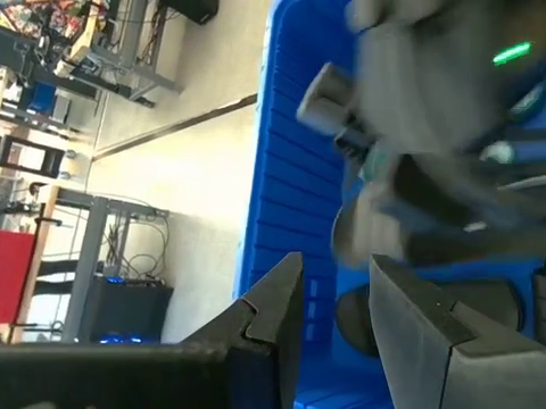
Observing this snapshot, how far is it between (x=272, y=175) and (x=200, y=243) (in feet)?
7.987

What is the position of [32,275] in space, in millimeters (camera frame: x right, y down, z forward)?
(-1520, 453, 2476)

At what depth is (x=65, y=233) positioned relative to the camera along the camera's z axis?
111.71 inches

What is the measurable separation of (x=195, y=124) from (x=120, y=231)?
1.125 metres

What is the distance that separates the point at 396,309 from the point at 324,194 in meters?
0.523

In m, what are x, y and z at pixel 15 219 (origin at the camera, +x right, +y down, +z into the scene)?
(-1.925, 0.116, 2.943)

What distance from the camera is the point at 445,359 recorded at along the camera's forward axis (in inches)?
2.29

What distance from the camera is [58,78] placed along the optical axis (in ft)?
12.832

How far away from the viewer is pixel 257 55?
287.4cm

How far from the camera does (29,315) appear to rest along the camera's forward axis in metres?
2.607

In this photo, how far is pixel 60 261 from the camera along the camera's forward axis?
272.3 cm

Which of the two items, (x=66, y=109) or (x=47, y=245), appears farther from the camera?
(x=66, y=109)

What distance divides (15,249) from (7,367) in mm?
2896

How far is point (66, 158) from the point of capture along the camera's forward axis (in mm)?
5926

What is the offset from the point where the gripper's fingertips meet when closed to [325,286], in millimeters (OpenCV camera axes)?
(65, 112, 474)

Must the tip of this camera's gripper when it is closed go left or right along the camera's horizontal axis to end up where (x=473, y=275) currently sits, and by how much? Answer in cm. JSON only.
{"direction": "right", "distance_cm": 23.7}

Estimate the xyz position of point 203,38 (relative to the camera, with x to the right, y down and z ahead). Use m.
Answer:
(-0.665, -1.609, 3.635)

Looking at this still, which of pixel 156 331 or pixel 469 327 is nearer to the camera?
pixel 469 327

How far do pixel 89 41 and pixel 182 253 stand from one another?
1861 millimetres

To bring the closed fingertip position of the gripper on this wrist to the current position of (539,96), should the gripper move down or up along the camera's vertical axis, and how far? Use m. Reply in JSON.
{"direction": "up", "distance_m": 0.158}

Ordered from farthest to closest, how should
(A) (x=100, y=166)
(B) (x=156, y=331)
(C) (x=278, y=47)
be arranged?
(A) (x=100, y=166), (B) (x=156, y=331), (C) (x=278, y=47)

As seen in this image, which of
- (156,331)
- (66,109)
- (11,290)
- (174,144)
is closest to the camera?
(11,290)

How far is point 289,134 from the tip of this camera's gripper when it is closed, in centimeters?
46.3

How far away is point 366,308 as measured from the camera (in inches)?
21.64

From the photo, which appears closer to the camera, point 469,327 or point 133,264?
point 469,327

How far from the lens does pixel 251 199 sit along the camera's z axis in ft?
1.656

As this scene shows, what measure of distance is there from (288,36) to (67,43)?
3.467 meters
